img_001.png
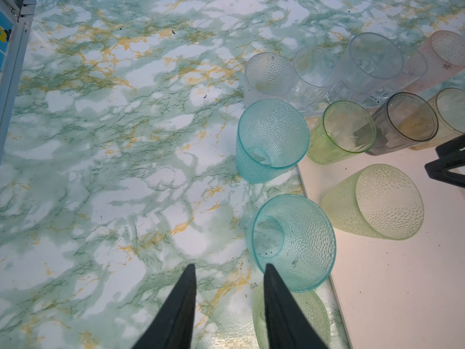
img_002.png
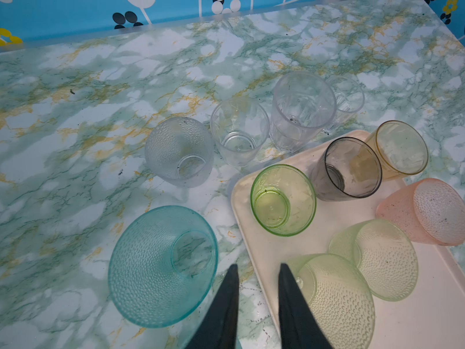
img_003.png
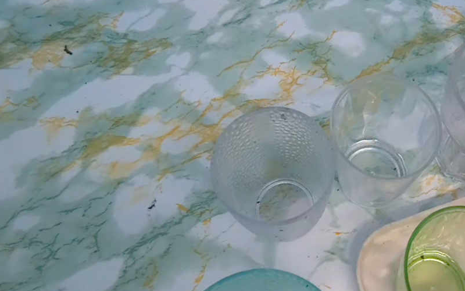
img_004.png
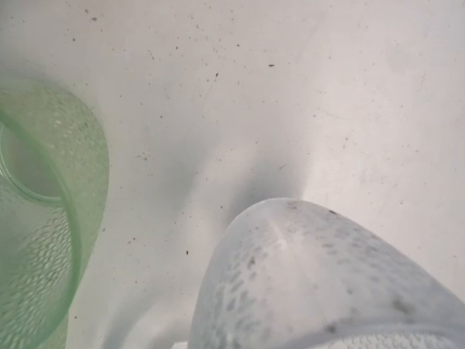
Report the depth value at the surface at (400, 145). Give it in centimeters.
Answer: 17.6
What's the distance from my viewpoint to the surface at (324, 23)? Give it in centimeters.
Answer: 15.8
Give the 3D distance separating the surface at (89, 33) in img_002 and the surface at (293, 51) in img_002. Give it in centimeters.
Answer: 39.9
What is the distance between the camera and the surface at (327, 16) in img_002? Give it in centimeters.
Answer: 40.4
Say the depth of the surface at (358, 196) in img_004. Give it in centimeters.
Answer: 18.2
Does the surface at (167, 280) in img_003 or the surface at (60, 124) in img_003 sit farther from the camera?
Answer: surface at (60, 124) in img_003
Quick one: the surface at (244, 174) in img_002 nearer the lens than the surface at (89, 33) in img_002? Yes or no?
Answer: Yes
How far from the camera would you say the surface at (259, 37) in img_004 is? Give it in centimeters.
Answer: 15.8
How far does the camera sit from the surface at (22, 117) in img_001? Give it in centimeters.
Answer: 30.9
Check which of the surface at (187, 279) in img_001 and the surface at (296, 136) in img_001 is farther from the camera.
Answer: surface at (296, 136) in img_001
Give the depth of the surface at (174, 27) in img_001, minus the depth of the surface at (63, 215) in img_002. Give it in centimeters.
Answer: 9.6
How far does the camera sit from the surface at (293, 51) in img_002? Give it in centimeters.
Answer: 37.3
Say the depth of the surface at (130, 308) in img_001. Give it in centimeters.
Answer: 26.1
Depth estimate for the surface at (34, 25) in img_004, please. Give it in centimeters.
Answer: 15.0
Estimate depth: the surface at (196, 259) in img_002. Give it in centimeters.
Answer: 26.8
